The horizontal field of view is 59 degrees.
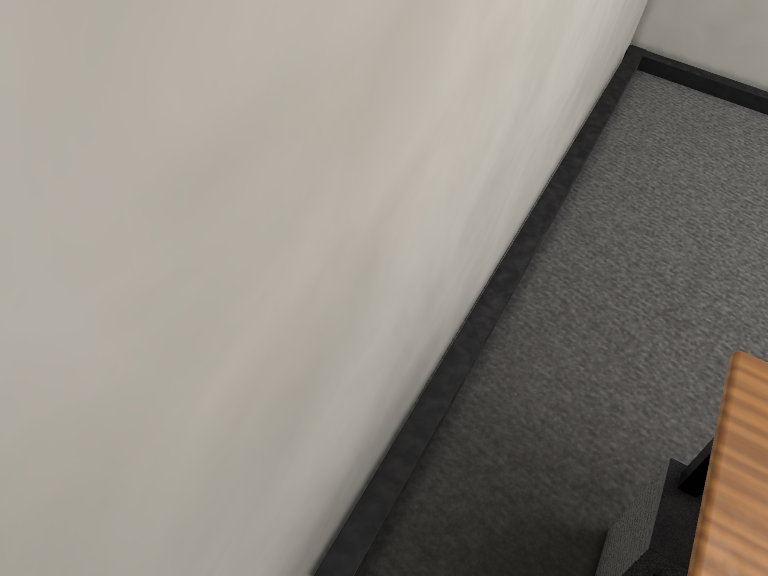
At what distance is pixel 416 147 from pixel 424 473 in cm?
119.0

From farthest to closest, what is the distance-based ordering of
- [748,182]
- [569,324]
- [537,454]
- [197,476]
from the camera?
[748,182] → [569,324] → [537,454] → [197,476]

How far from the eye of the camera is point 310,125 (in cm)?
58.2

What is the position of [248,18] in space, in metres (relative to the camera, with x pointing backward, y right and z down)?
(-0.436, -0.087, -0.172)

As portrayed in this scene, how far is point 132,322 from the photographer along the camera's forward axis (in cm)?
46.3

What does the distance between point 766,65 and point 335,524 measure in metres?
3.21

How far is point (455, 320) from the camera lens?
199.2 cm

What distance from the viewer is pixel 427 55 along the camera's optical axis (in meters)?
0.78

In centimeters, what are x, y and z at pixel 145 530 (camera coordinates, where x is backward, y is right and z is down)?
(-62.9, -22.0, 22.4)

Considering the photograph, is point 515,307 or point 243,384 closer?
point 243,384

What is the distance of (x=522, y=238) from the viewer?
2460mm

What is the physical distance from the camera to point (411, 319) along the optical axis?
136.9 centimetres

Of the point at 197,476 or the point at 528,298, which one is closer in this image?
the point at 197,476

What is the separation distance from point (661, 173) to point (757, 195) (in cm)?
42.2

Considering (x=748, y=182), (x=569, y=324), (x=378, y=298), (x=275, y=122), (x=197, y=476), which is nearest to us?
(x=275, y=122)

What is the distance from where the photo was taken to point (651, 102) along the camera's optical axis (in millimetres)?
3425

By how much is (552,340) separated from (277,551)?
1342mm

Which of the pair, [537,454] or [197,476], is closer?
[197,476]

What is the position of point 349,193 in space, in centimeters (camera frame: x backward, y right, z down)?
(-73.9, -3.7, -10.2)

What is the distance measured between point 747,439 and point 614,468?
830mm

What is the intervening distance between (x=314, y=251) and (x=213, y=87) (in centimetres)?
30.0

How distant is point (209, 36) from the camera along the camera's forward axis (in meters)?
0.41

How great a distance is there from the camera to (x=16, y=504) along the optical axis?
1.417 feet
